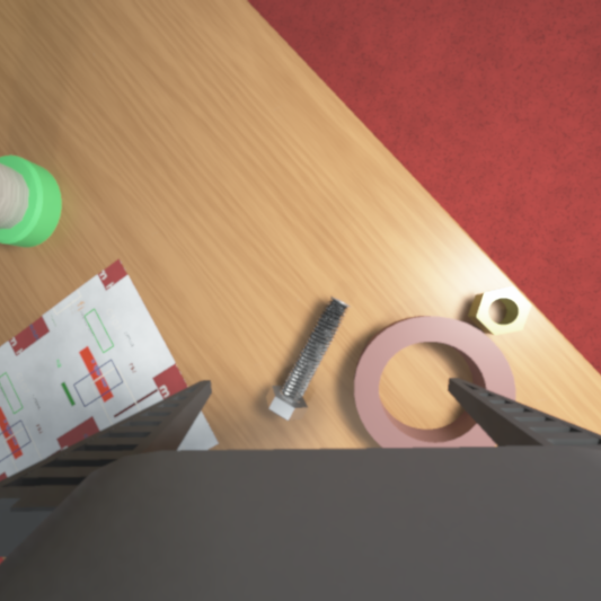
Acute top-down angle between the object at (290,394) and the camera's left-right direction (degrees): 62
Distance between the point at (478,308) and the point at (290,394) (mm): 160
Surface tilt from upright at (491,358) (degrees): 90
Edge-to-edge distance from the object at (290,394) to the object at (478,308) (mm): 93
